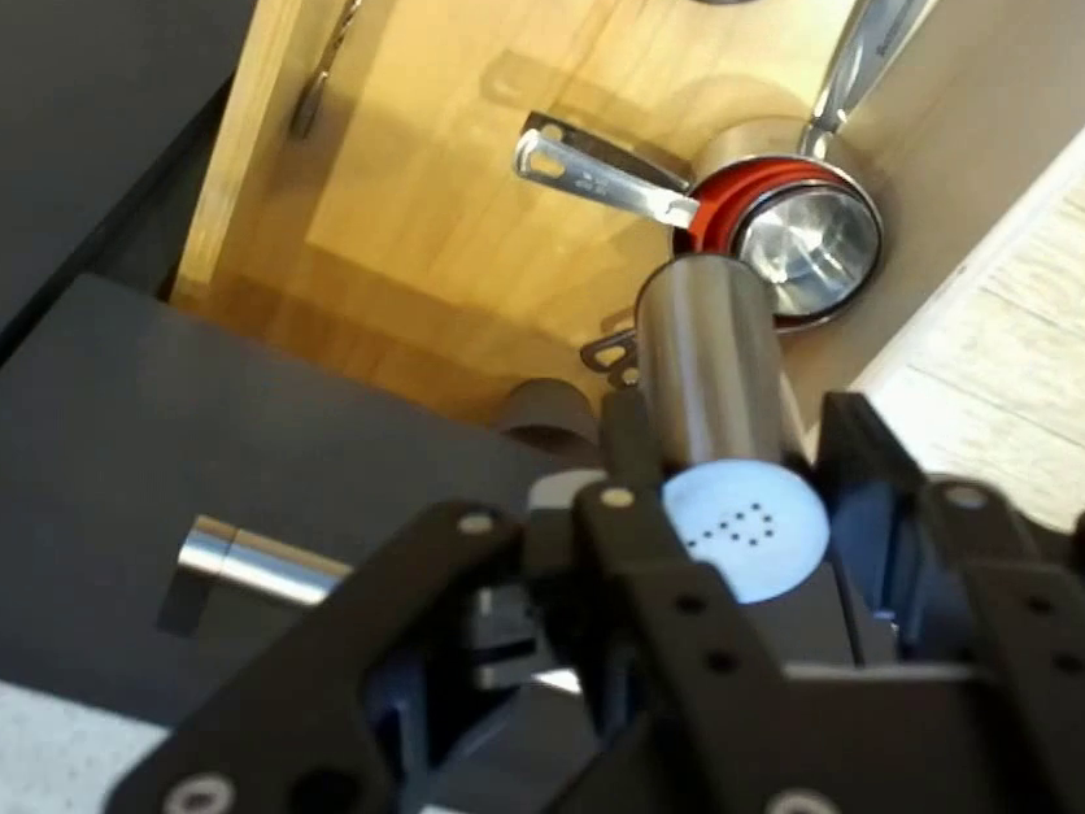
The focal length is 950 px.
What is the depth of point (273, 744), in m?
0.08
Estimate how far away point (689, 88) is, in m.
0.39
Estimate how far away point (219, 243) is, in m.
0.35
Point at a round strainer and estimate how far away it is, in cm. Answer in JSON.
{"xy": [744, 510], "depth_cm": 15.9}
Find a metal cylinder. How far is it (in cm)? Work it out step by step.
Position in the image: (710, 351)
Edge pixels: (640, 376), (779, 350)
Size in pixels = √((779 - 640)² + (376 - 350)²) = 141 px
Physical size ≈ 2.7 cm
Distance = focal length × physical size / size in pixels = 950 × 2.7 / 141 = 18.2 cm
